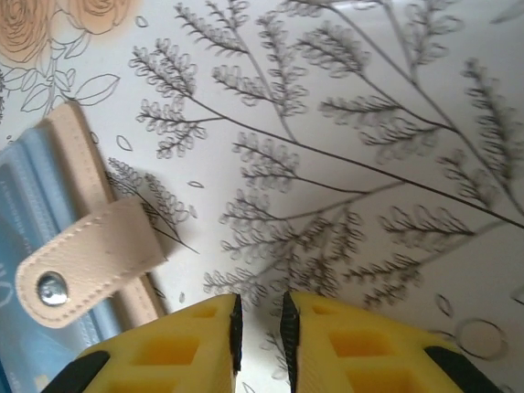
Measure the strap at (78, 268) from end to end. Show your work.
True size ≈ 4.1 cm
Edge pixels: (23, 306), (148, 222)
Size in the image = √((148 - 23)² + (306 - 222)²) = 151 px
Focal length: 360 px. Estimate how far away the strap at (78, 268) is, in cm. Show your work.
Distance = focal length · true size / size in the image = 360 · 4.1 / 151 = 9.8 cm
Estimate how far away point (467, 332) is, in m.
0.076
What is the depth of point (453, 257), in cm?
7.6
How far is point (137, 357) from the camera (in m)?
0.062
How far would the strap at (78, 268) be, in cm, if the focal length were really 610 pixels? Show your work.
Distance = focal length · true size / size in the image = 610 · 4.1 / 151 = 16.6 cm
